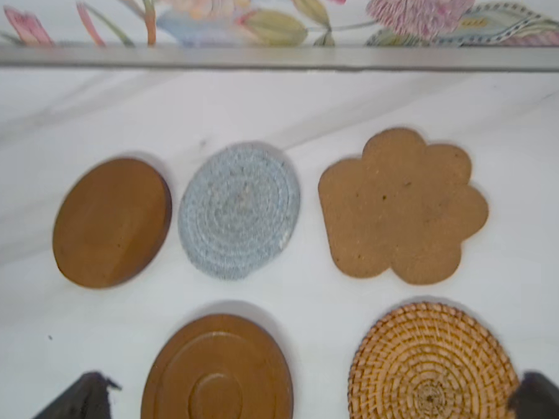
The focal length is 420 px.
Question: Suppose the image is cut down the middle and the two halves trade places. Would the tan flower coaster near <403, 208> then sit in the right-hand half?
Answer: no

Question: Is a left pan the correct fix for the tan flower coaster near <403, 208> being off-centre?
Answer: no

